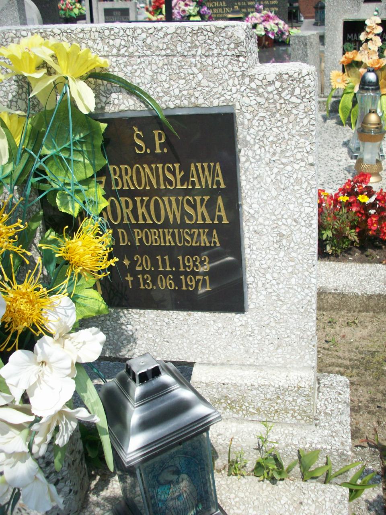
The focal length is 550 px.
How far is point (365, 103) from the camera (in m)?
2.259
